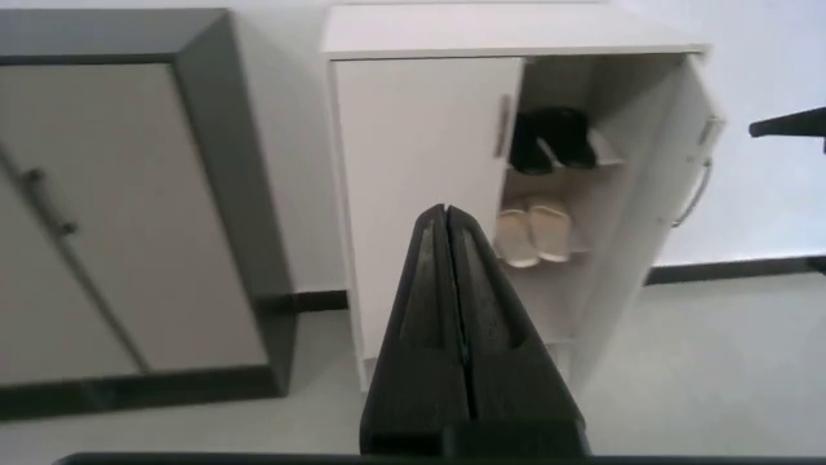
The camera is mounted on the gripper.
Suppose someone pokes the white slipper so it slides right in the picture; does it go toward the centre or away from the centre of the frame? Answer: Away from the centre
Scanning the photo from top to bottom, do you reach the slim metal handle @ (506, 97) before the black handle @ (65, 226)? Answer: Yes
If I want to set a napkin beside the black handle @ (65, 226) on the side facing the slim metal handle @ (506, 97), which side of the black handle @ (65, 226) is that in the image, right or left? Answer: Right
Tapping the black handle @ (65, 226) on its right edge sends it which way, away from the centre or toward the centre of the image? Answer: Away from the centre
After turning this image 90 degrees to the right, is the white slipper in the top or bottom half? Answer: Bottom
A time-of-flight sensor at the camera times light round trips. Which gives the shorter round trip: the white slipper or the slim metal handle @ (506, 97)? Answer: The slim metal handle
